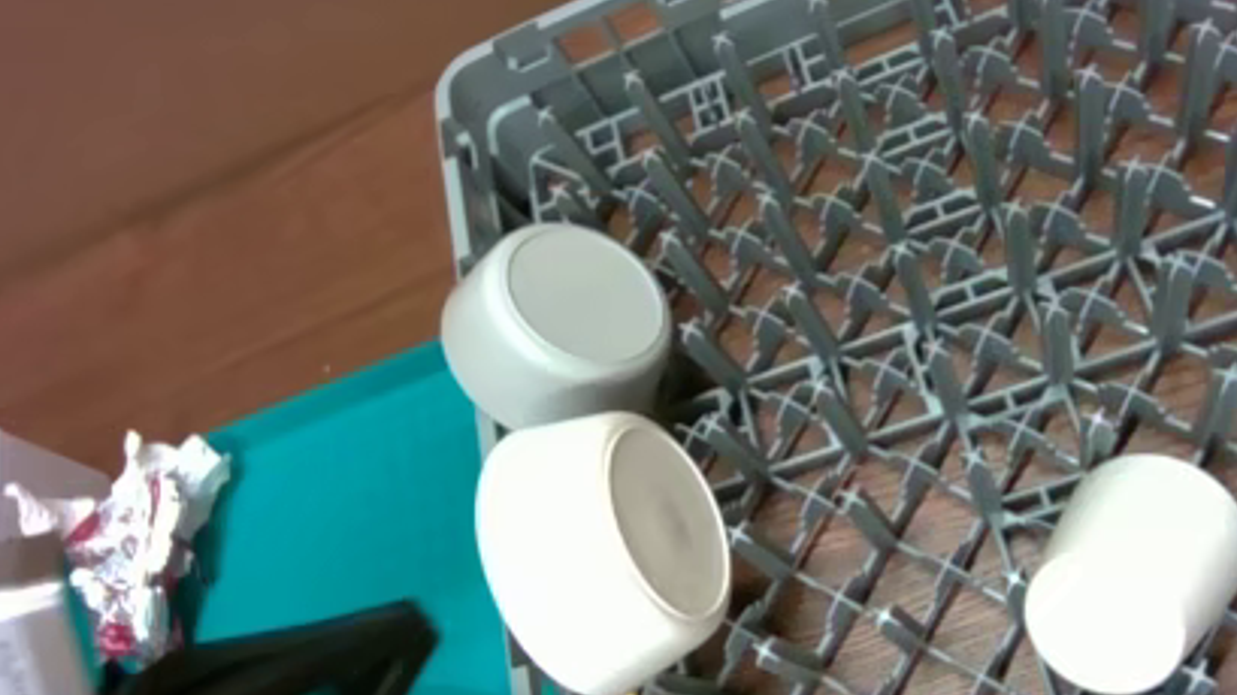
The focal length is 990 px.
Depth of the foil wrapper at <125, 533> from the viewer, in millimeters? 590 mm
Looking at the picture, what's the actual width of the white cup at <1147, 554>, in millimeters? 63 mm
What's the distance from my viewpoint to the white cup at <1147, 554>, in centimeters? 34.8 cm
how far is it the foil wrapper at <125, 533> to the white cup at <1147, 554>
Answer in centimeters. 56.8 cm
